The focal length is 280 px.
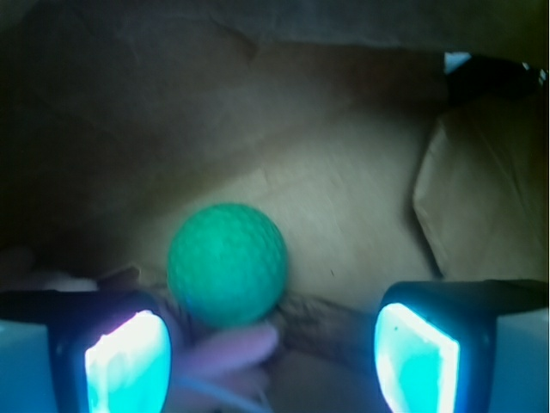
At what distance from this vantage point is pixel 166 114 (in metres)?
0.098

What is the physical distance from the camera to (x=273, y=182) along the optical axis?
12.0 cm

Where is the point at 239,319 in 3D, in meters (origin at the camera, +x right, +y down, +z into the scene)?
(-0.006, 0.031, 0.081)

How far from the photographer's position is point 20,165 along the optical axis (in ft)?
0.262

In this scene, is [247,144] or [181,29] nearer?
[181,29]

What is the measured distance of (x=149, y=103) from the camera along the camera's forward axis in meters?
0.093

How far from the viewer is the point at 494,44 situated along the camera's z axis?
6.4cm

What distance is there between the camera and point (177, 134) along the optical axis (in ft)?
0.347

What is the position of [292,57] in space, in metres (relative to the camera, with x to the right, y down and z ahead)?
(0.011, -0.056, 0.102)

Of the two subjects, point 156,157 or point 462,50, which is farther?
point 156,157

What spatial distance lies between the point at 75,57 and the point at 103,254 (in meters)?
0.072

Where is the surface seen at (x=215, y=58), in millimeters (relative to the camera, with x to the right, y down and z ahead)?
(-15, -49, 91)

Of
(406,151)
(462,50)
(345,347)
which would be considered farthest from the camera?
(406,151)

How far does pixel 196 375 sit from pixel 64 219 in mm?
79

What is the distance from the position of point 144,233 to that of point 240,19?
0.084m

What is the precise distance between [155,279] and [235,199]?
4.4 centimetres

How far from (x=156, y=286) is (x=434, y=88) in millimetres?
137

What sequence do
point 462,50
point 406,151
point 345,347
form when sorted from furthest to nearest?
point 406,151
point 345,347
point 462,50

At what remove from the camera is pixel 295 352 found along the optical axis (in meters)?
0.106

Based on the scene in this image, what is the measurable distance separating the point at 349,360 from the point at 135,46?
124 mm

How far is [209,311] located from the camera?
3.13 inches

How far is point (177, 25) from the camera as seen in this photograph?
2.95 inches
